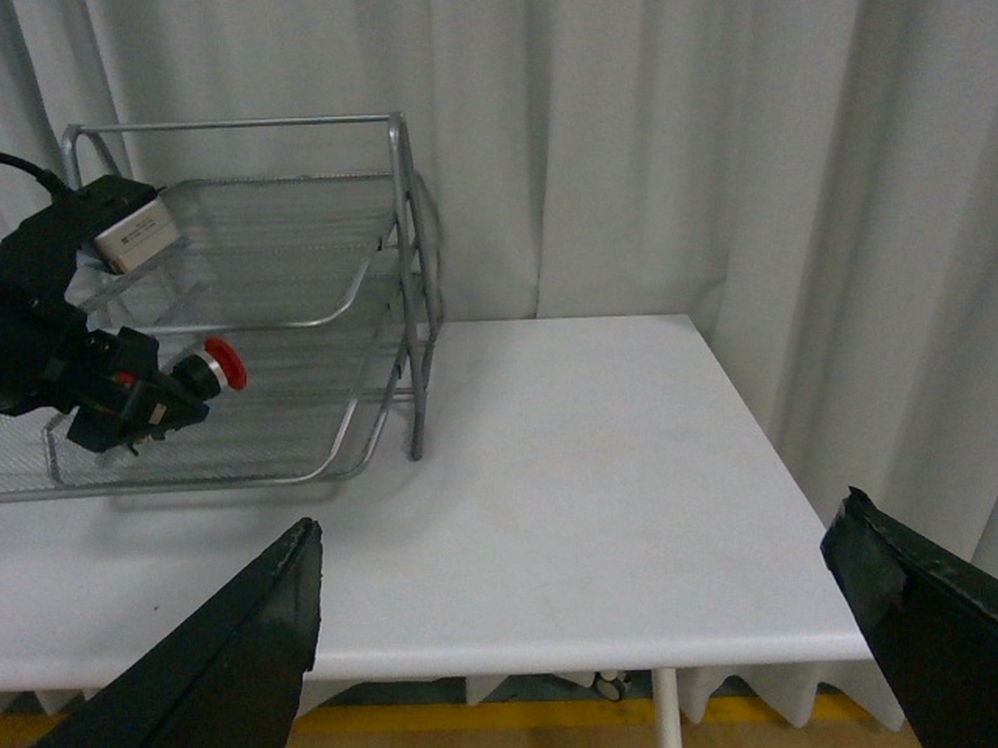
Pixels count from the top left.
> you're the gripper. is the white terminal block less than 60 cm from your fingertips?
Yep
